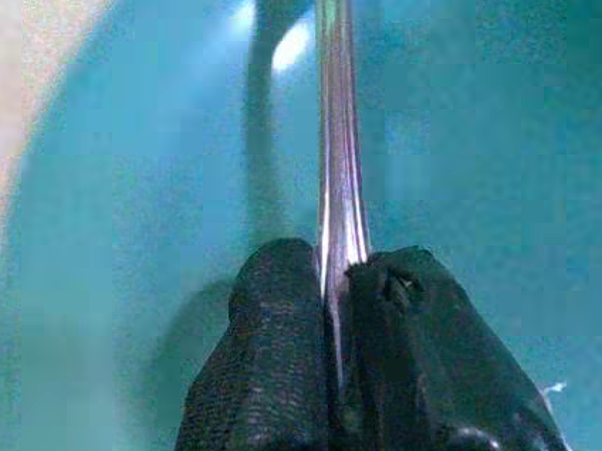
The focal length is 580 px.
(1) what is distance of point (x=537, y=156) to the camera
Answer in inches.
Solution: 4.5 in.
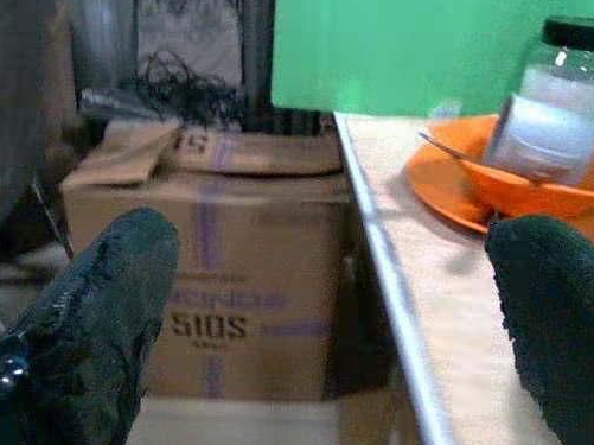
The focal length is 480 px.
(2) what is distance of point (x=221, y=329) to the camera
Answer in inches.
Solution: 35.3 in.
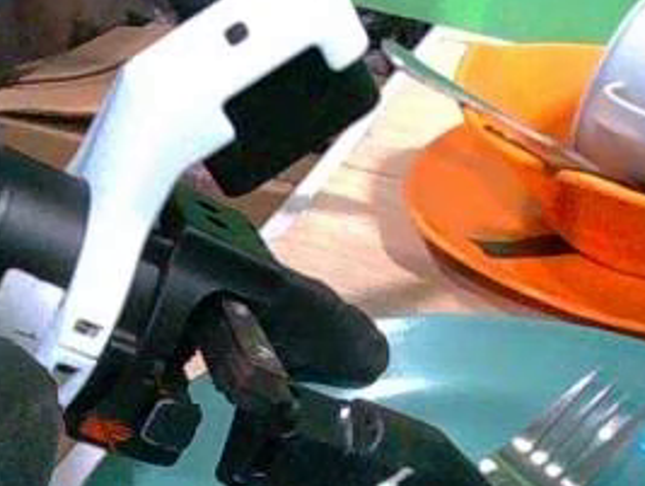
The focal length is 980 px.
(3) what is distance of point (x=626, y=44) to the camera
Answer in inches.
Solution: 15.6 in.
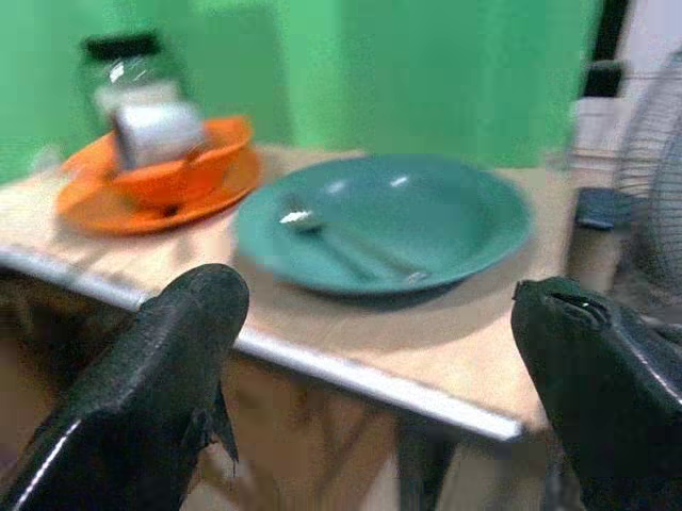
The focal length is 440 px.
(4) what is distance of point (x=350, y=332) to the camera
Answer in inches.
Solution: 10.9 in.
